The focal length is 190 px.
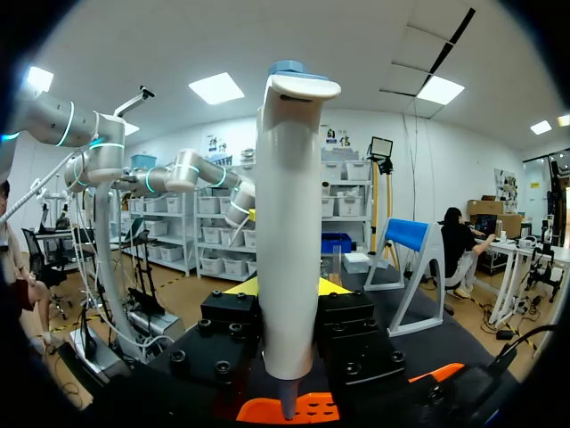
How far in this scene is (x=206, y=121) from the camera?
3013mm

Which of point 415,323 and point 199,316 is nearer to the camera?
point 415,323

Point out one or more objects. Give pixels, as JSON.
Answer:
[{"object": "pipette", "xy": [289, 224]}, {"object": "bin", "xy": [312, 411]}]

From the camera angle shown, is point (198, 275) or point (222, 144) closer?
point (198, 275)

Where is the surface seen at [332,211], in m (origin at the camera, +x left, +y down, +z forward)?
(-0.497, 0.040, 2.090)

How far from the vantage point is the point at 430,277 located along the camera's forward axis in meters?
2.135

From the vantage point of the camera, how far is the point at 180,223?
120.60 inches

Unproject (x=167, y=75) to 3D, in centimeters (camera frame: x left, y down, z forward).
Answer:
(147.2, -161.7, 149.9)

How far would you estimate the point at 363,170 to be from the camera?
2063 mm

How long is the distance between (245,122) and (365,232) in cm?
257.7

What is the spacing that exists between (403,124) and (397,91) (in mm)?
717

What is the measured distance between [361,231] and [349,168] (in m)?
0.988

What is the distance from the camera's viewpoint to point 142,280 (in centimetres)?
139.6

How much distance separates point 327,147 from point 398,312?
8.583ft

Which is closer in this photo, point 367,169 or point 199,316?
point 199,316

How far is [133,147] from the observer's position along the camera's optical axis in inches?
136.56

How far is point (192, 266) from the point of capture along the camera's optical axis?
8.619 ft

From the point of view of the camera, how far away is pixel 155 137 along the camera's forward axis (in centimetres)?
329.3
